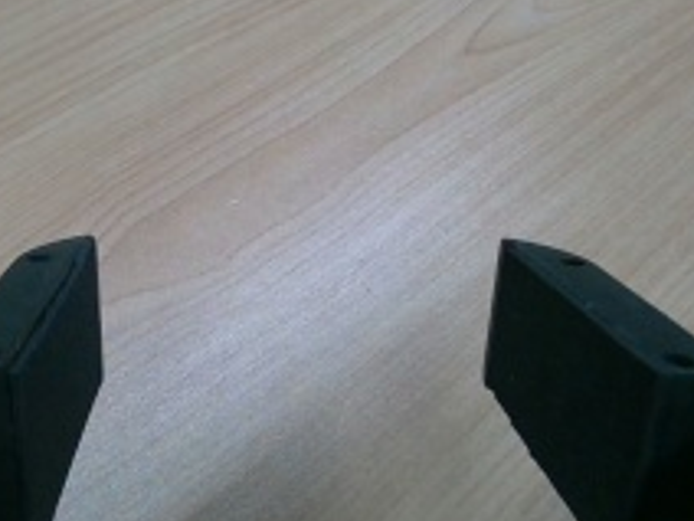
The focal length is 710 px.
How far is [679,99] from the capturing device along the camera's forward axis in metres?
0.201

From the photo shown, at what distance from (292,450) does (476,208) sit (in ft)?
0.240

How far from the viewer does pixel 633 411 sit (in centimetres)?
7.6

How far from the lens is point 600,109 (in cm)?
19.6

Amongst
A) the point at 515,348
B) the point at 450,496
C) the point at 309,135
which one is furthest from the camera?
the point at 309,135

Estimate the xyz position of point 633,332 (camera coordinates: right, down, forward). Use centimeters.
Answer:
(2.9, 0.7, 8.0)

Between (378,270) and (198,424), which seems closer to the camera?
(198,424)

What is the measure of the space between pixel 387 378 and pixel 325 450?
0.020 metres

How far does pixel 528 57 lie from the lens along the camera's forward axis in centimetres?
20.7

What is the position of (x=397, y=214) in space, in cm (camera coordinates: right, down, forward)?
(1.1, -1.1, 16.9)

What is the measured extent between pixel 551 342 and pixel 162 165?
0.111 m

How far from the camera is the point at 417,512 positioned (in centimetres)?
12.9

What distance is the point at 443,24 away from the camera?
0.213 meters

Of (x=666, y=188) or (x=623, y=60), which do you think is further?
(x=623, y=60)

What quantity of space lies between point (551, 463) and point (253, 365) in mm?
66

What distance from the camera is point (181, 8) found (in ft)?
0.686

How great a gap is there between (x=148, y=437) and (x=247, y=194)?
63 mm

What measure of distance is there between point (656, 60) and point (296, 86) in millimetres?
100

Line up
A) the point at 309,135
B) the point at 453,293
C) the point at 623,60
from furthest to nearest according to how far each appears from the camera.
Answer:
1. the point at 623,60
2. the point at 309,135
3. the point at 453,293

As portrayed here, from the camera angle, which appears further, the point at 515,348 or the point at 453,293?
the point at 453,293

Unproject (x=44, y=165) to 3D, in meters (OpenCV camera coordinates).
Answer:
(-0.075, -0.024, 0.167)

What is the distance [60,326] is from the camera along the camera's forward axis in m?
0.079

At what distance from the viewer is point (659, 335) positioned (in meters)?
0.080
